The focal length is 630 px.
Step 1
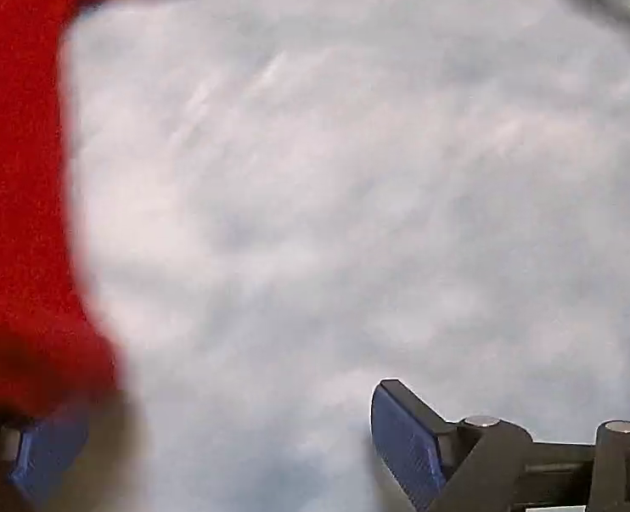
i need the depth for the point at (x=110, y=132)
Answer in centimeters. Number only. 27.9
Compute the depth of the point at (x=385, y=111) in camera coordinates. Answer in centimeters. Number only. 29.4
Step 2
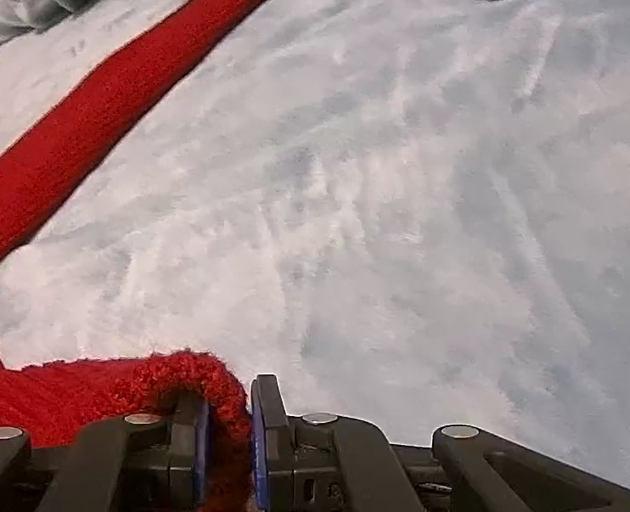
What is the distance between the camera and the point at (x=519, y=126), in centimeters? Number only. 25.6
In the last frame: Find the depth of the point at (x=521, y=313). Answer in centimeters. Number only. 20.6
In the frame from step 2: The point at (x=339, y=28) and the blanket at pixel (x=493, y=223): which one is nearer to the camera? blanket at pixel (x=493, y=223)
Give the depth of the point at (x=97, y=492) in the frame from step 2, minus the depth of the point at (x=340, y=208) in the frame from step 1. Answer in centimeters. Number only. -17.6
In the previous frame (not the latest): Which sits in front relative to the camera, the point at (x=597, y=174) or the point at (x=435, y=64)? point at (x=597, y=174)
